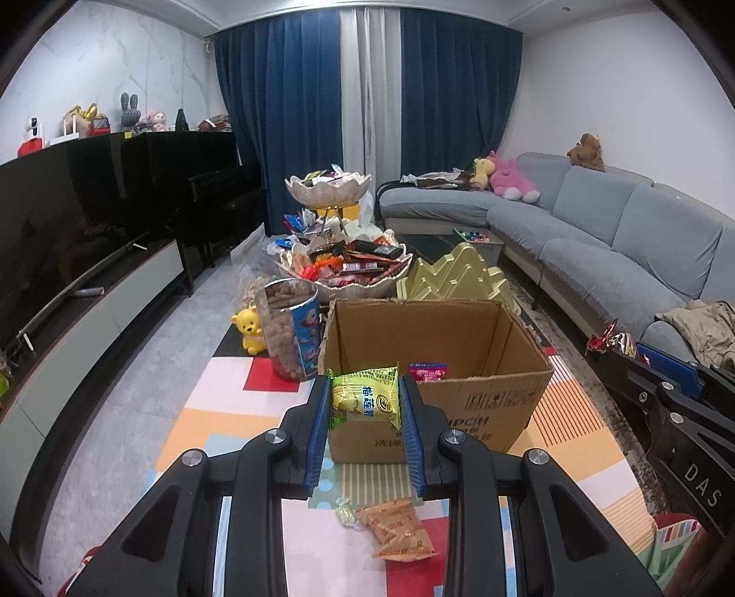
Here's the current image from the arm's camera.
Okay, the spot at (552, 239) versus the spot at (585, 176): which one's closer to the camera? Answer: The spot at (552, 239)
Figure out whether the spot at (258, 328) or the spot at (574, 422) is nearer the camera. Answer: The spot at (574, 422)
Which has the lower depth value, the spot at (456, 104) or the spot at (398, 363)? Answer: The spot at (398, 363)
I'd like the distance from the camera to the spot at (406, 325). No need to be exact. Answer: 370 millimeters
